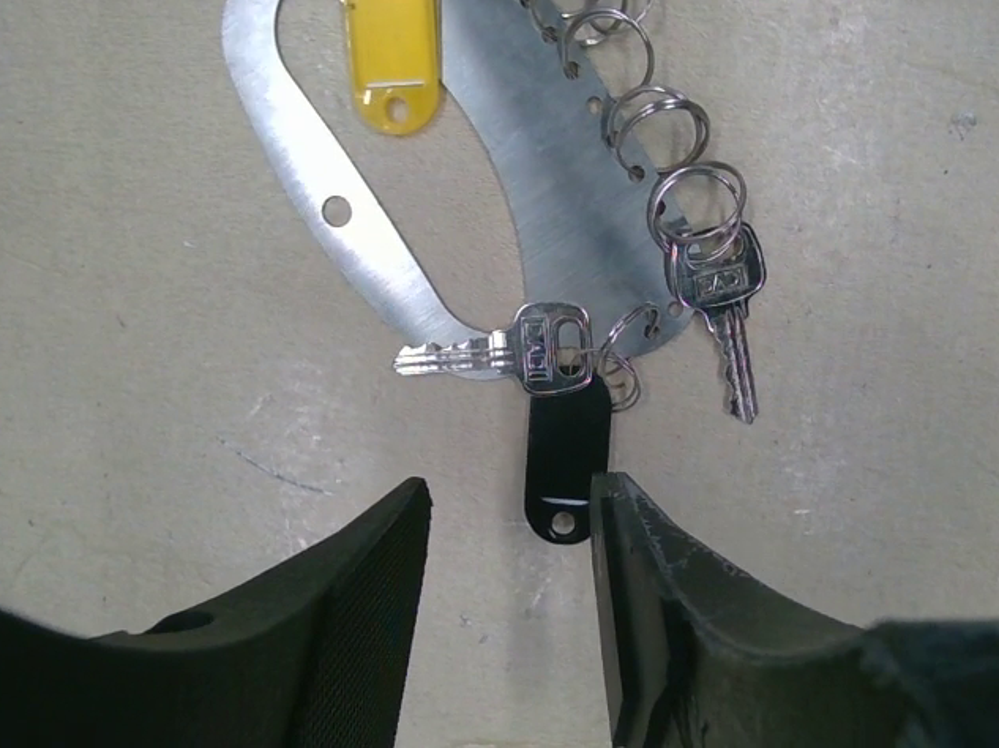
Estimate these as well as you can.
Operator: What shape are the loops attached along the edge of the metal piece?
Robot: Round rings
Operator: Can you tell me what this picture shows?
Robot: A dark two-fingered gripper is over a pale surface where a flat metal key holder lies with rings, keys and plastic tags.
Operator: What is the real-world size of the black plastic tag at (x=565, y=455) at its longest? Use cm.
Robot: 4.2 cm
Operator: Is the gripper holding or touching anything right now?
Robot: The gripper's fingers are open with nothing held between them, though one finger overlaps the edge of a tag in view, so I can't tell whether it's touching it.
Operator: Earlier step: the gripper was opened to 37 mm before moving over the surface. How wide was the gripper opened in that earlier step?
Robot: 37 mm
